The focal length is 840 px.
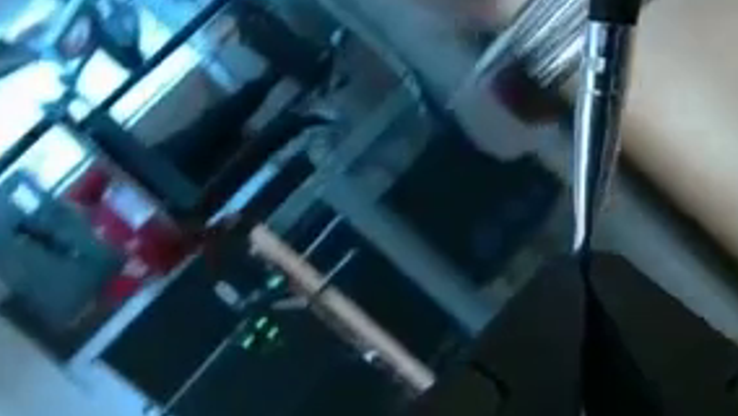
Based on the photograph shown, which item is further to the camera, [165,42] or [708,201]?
[165,42]

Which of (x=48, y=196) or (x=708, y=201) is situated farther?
(x=48, y=196)

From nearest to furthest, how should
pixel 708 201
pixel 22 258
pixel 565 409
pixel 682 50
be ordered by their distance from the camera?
pixel 565 409, pixel 682 50, pixel 708 201, pixel 22 258

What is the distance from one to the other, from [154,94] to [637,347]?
3.758m

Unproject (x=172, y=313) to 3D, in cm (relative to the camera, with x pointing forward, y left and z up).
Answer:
(359.9, 76.8, -41.7)

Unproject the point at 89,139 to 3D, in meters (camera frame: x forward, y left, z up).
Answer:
(3.422, 1.049, 0.271)

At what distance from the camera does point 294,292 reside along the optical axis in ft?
11.805

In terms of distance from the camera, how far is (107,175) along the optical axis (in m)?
3.463

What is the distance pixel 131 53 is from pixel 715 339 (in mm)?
4083

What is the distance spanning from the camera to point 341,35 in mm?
3566

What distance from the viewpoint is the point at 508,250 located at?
11.007ft

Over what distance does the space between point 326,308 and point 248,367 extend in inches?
15.72

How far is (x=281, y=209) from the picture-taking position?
11.642 feet

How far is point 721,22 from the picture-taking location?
1.226ft

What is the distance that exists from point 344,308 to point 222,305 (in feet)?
1.646

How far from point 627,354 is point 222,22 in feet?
12.348

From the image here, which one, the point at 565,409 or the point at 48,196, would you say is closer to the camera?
the point at 565,409

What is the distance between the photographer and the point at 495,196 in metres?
3.352

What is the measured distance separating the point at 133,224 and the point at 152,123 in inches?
18.17

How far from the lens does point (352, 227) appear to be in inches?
138.47

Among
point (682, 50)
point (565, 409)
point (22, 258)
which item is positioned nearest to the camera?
point (565, 409)

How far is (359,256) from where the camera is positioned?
3.522 meters

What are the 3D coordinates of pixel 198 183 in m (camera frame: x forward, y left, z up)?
(3.543, 0.665, 0.105)
